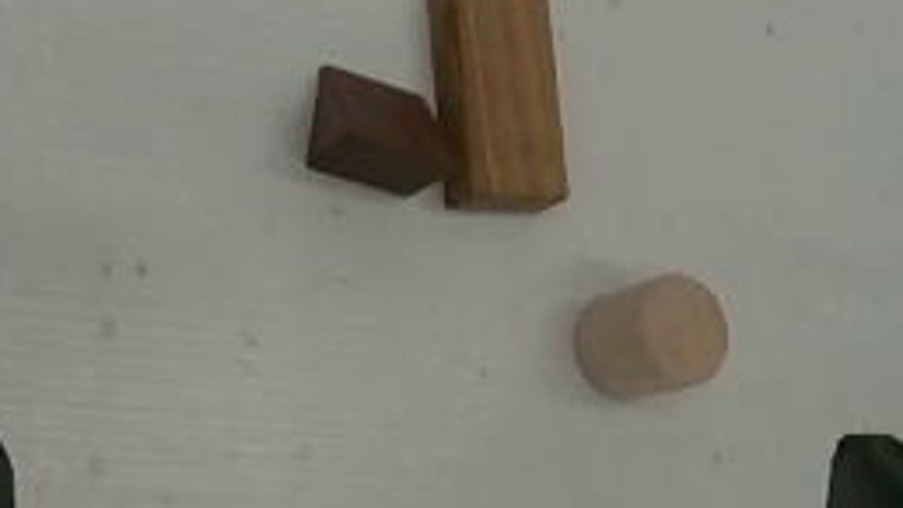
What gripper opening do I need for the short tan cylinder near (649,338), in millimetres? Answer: 40 millimetres
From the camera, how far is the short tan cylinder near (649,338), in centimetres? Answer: 34.6 centimetres
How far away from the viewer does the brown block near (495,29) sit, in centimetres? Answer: 35.8 centimetres
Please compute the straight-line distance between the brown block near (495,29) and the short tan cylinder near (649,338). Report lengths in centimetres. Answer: 9.0 centimetres
